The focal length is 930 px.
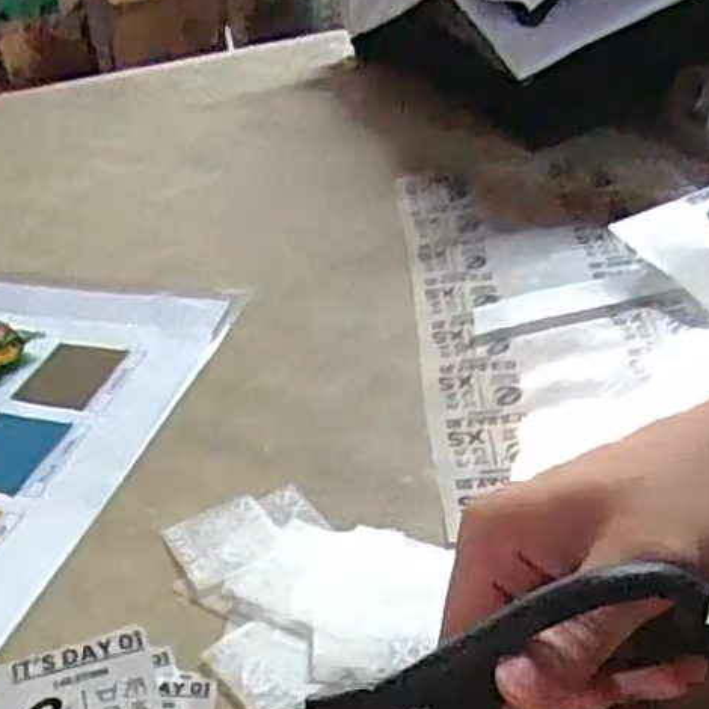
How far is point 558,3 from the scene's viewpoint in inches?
24.15

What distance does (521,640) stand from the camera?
222 millimetres

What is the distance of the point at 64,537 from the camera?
0.37 metres

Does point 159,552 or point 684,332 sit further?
point 684,332

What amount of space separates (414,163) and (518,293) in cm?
18.6

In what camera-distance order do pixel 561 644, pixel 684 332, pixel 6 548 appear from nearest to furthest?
pixel 561 644, pixel 6 548, pixel 684 332

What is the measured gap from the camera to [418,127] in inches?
27.12

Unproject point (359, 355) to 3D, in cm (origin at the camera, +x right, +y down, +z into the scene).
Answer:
(0.2, 0.1, 46.8)

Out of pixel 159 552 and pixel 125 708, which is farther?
pixel 159 552

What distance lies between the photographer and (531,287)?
503mm

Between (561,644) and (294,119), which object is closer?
(561,644)

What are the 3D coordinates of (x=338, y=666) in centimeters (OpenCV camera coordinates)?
(-0.5, 10.5, 30.2)

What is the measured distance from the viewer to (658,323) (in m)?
0.47

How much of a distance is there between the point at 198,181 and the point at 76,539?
0.35 m

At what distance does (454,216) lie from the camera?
578 mm

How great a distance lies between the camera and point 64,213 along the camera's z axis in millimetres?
643

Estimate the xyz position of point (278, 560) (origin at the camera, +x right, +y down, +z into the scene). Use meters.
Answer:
(-0.029, 0.079, 0.347)

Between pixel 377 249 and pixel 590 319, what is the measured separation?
0.469 feet

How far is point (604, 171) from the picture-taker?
24.47 inches

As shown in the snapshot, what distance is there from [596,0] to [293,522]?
0.41 meters

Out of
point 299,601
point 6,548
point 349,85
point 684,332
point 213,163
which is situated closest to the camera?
point 299,601

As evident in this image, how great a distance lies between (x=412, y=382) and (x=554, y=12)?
299mm

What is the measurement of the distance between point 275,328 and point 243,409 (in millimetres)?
74
